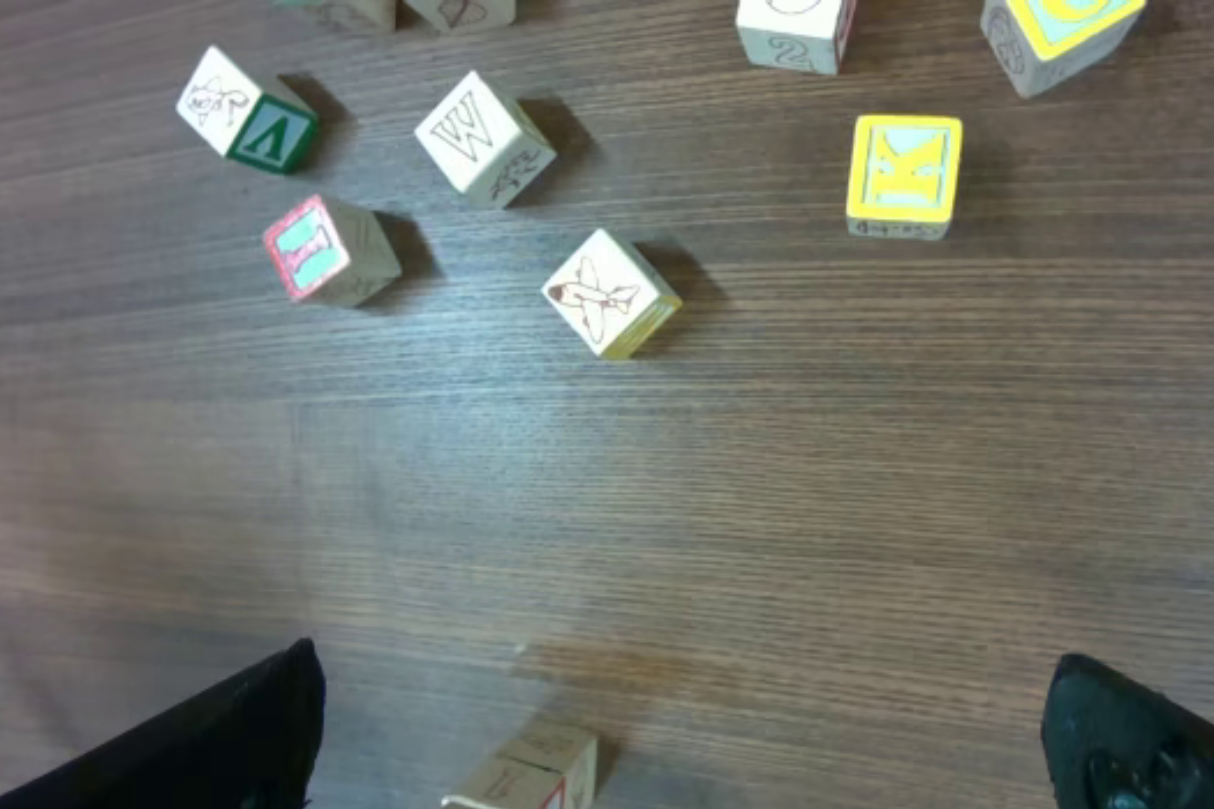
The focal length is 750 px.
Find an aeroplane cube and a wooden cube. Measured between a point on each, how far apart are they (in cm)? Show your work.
Aeroplane cube: pixel (253, 116), depth: about 27.9 cm
Wooden cube: pixel (489, 149), depth: about 25.2 cm
Offset in the image plane: about 9.9 cm
Depth offset = 27.9 - 25.2 = 2.7 cm
Total distance = sqrt(offset in the image plane^2 + depth offset^2) = sqrt(9.9^2 + 2.7^2) = 10.3 cm
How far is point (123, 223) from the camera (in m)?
0.335
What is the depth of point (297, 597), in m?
0.318
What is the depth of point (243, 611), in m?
0.326
